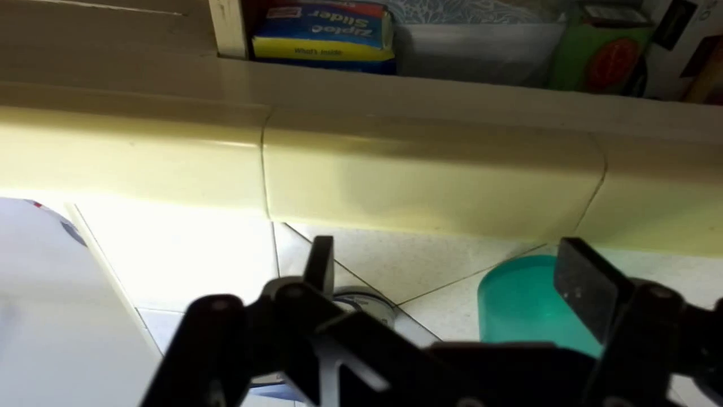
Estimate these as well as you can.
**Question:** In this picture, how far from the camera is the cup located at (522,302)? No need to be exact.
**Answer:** approximately 22 cm

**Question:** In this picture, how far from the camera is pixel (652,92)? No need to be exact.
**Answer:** approximately 31 cm

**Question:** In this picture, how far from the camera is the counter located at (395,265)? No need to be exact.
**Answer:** approximately 25 cm

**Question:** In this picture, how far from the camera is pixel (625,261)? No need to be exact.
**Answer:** approximately 23 cm

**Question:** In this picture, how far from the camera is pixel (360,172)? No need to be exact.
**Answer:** approximately 19 cm

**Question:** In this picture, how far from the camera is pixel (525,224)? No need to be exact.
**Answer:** approximately 21 cm

